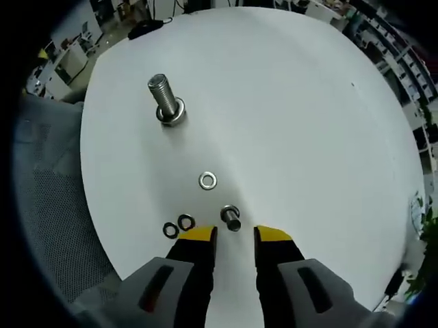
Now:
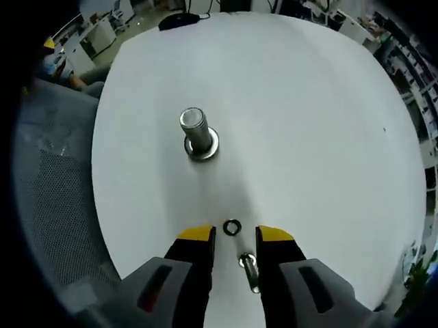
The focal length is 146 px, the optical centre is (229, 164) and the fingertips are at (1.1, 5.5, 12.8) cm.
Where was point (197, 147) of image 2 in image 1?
[166, 113]
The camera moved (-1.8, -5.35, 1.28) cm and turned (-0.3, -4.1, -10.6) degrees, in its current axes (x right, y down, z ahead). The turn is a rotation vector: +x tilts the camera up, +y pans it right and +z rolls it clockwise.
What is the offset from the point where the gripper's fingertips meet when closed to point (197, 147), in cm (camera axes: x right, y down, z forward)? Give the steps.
Match in image 1: (166, 113)
Lens distortion: too large to triangulate
Depth ≈ 13.5 cm
Right of the camera ≈ -3.1 cm
Down from the camera ≈ -1.5 cm
Offset = (right, down, depth) - fingertips = (-3.1, -1.5, 13.5) - (1.1, 5.5, 12.8) = (-4.2, -7.0, 0.7) cm
Between the fingers? no
